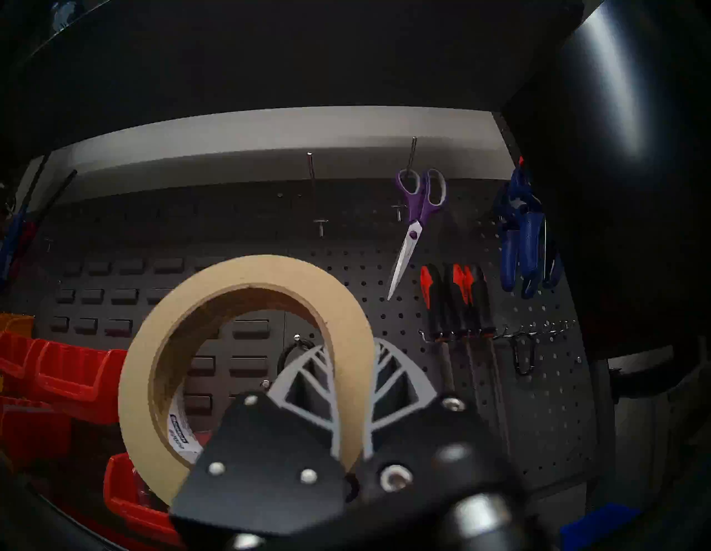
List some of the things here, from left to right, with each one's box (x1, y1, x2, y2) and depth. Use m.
purple scissors: [387, 169, 446, 300]; 0.368 m
red black screwdriver: [420, 264, 455, 392]; 0.365 m

